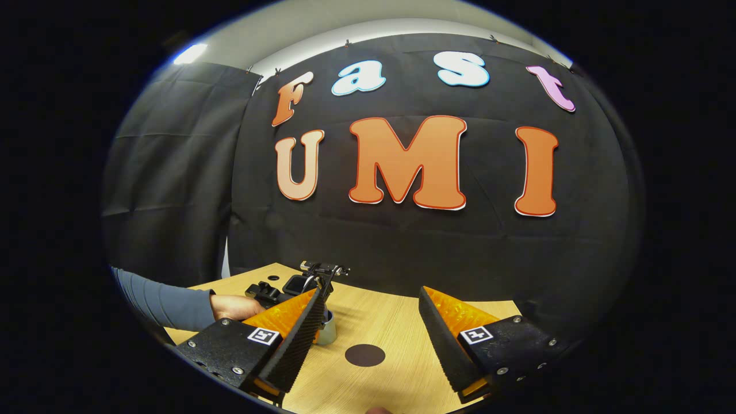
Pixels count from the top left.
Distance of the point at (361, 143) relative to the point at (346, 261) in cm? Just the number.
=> 47.0
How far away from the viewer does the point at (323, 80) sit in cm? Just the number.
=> 59.7
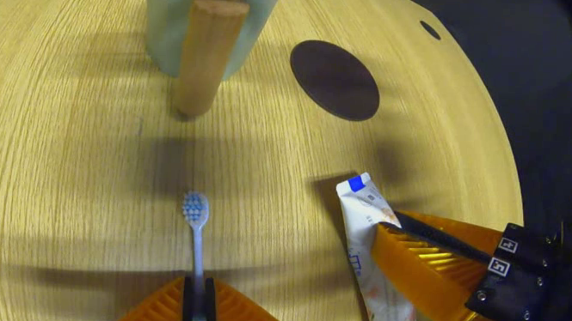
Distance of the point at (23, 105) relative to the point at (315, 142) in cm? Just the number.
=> 22.8
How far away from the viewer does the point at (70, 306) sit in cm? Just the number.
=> 10.4
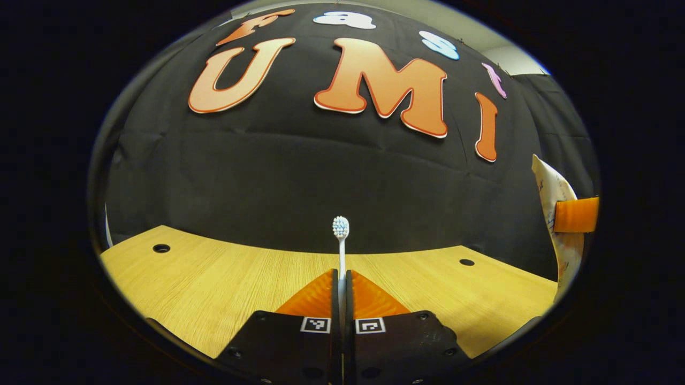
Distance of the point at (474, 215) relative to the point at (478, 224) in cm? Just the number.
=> 7.1
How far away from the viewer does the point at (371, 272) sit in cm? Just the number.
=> 37.2
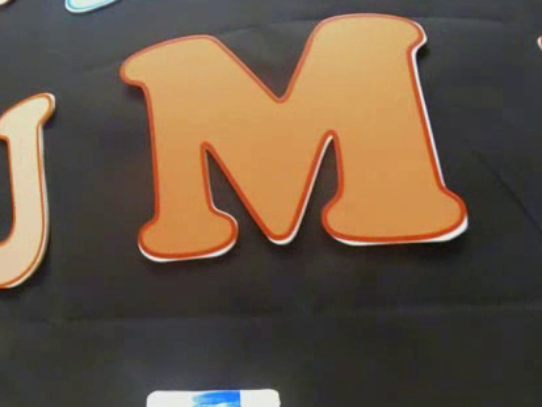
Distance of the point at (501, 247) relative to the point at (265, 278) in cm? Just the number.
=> 25.1
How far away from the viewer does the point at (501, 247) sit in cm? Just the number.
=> 38.6
